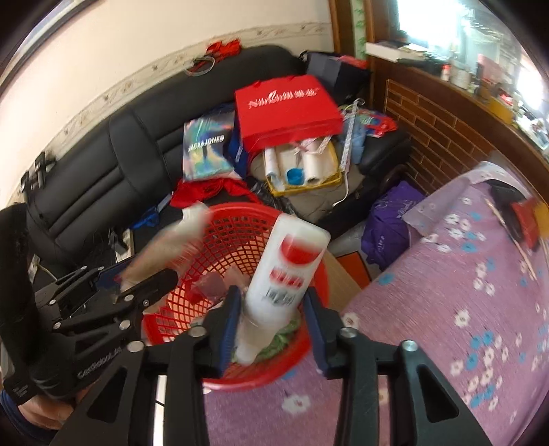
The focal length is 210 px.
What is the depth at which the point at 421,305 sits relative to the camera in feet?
0.59

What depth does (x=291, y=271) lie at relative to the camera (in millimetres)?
100

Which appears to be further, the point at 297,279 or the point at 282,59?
the point at 282,59

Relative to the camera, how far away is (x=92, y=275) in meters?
0.14

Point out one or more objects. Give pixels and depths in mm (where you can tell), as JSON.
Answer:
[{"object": "red label", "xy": [300, 251], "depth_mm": 99}, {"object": "purple floral table", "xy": [463, 308]}]

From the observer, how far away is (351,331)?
7.4 cm

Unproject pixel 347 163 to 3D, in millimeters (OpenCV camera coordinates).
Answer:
(260, -250, 653)

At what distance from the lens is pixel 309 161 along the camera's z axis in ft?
2.12

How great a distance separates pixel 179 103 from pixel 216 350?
0.97 meters

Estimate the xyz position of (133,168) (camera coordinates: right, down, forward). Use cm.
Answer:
(-61.0, -30.3, 75.6)

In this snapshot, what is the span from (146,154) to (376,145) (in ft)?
3.15

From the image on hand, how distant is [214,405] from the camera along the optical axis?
0.16 meters

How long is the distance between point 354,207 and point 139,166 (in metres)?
0.92

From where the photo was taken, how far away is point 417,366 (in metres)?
0.05

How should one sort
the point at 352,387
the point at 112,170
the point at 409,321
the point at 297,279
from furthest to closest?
the point at 112,170
the point at 409,321
the point at 297,279
the point at 352,387

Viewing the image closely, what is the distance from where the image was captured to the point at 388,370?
6.1cm

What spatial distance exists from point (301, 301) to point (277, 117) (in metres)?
0.68

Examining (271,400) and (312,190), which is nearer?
(271,400)
